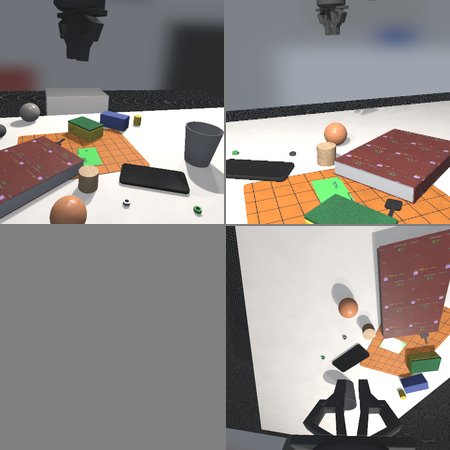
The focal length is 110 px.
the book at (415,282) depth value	26.0 cm
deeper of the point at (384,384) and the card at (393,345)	the point at (384,384)
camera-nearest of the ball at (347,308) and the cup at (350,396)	the ball
